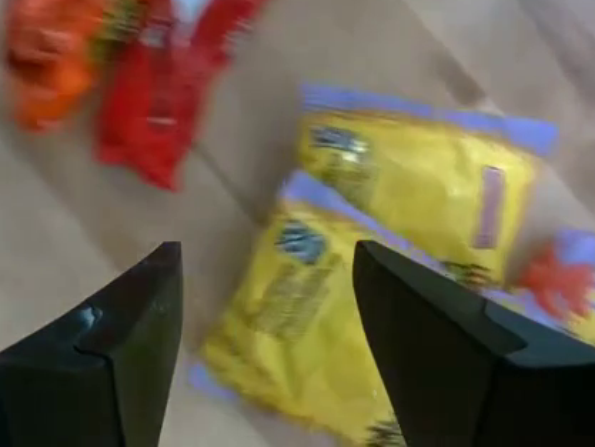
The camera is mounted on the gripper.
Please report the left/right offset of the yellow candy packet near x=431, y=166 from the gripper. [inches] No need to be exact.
right: 2 in
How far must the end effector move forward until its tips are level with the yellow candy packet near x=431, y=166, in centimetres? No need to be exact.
approximately 3 cm
